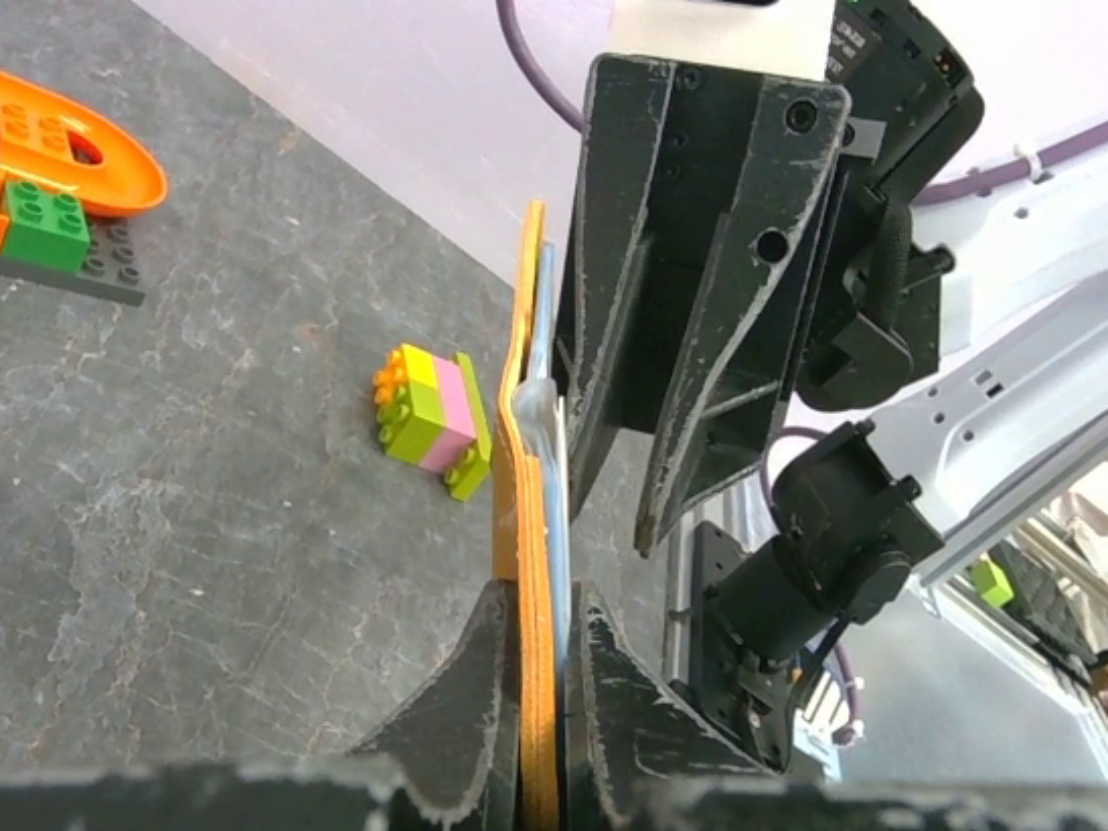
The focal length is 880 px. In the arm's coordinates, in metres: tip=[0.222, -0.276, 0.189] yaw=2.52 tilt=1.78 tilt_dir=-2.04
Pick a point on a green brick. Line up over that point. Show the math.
Green brick: pixel (47, 242)
Going straight down, the gripper lands: below the picture
Error right in the picture: about -0.168 m
Error up in the picture: about 0.262 m
Picture right, in the arm's axes = (cos(yaw), sin(yaw)) = (cos(2.52), sin(2.52)) = (-0.813, 0.582)
Picture up, in the arm's axes = (-sin(yaw), cos(yaw)) = (-0.582, -0.813)
Move = error right * picture right + error up * picture up = -0.168 * (-0.813, 0.582) + 0.262 * (-0.582, -0.813) = (-0.016, -0.311) m
Target = tip + move = (0.222, -0.276) + (-0.016, -0.311) = (0.206, -0.587) m
Distance to move = sqrt((-0.016)^2 + (-0.311)^2) = 0.311 m
Lined up already (within 0.02 m)? 0.311 >= 0.02, so no
